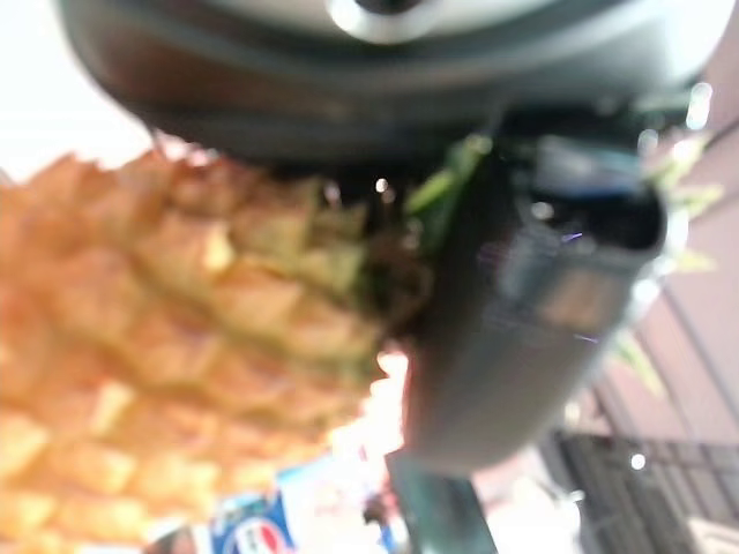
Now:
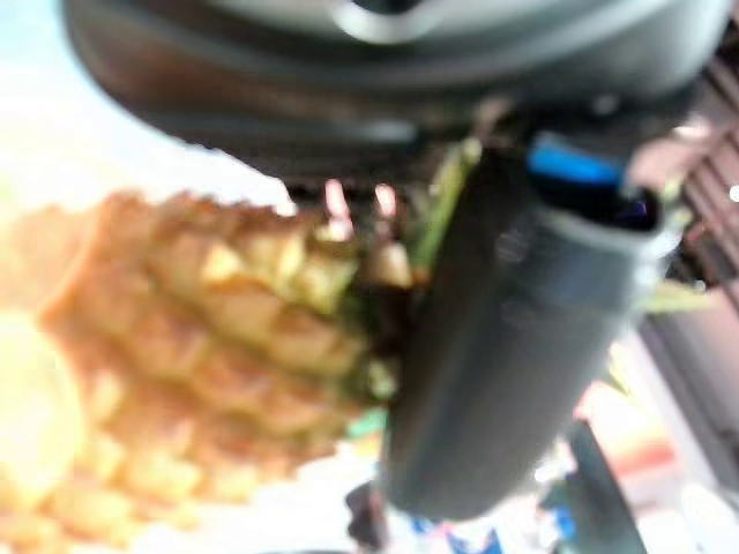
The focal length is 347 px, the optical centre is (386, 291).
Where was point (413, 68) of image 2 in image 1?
on the gripper
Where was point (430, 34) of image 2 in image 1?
on the gripper
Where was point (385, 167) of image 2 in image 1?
on the gripper
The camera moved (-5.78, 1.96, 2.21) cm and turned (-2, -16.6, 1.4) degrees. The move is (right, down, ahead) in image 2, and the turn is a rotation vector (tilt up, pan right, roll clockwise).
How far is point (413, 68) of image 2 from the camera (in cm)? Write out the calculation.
Same point in image 1: it moves with the camera, so can't triangulate
Depth by eye ≈ 4.4 cm
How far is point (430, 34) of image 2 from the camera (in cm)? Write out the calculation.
Same point in image 1: it moves with the camera, so can't triangulate
Depth by eye ≈ 4.1 cm
